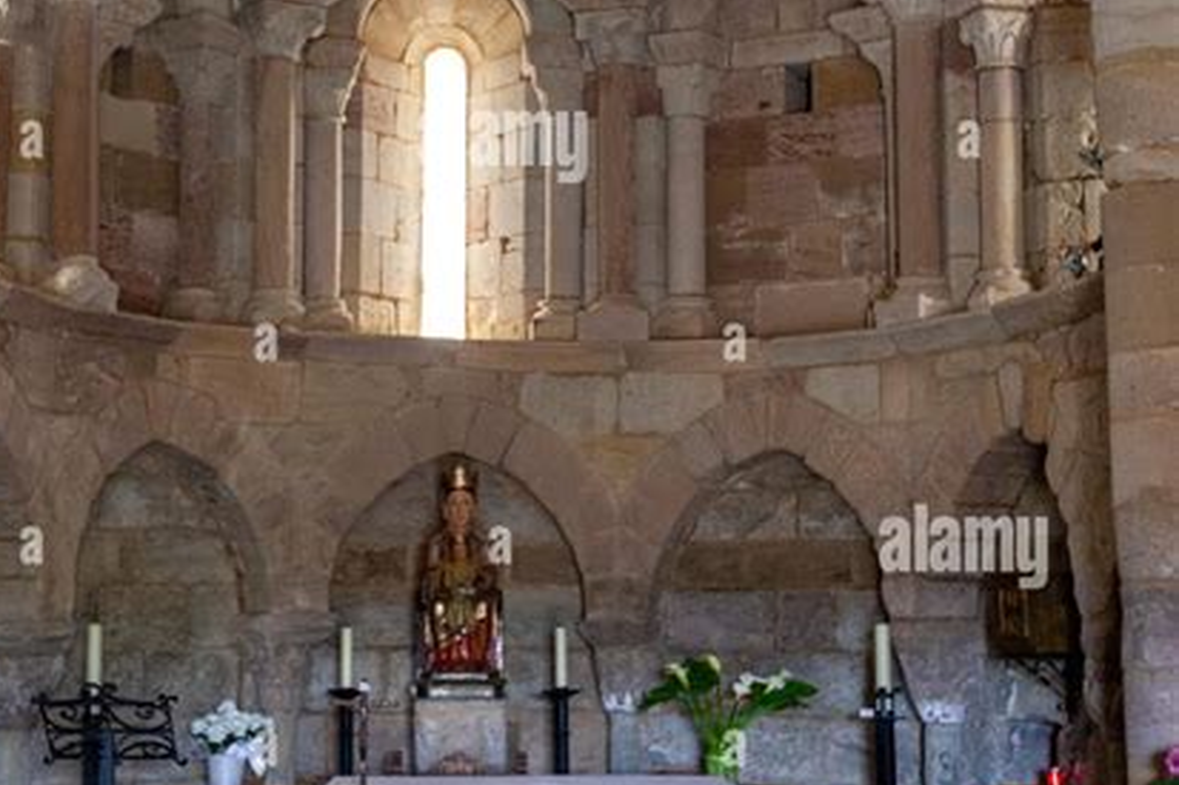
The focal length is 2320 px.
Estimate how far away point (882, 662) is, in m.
10.469
